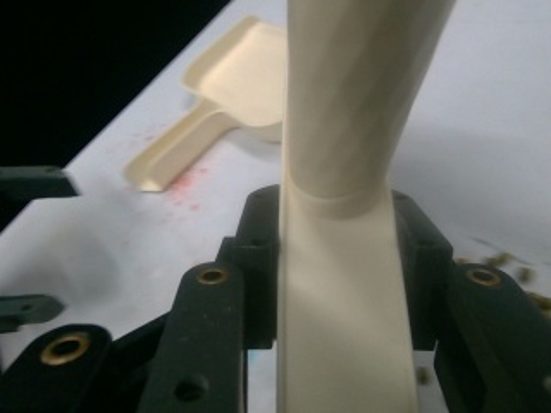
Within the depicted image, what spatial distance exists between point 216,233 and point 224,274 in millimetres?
151

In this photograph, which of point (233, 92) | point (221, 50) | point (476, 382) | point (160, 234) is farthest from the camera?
point (221, 50)

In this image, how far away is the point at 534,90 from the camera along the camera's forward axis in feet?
0.559

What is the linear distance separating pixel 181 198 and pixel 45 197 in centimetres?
8.0

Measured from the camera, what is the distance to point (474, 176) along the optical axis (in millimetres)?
160

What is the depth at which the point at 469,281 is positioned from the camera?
69mm

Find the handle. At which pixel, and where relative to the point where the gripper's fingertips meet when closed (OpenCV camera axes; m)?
(348, 258), offset (0.002, 0.006, -0.027)

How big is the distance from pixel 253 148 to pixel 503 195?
15.3cm

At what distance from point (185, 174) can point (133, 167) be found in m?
0.038

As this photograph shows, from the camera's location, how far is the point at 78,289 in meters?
0.258

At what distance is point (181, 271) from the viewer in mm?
218

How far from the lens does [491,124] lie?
0.561 feet

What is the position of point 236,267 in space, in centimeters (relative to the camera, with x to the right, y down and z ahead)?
(-0.8, 1.2, 7.6)

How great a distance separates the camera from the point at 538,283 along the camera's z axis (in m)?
0.125

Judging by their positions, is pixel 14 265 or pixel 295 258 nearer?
pixel 295 258

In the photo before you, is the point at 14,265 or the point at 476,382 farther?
the point at 14,265

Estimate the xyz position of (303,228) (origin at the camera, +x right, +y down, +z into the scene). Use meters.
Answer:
(0.007, 0.005, 0.091)

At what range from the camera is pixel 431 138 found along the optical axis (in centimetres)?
18.4
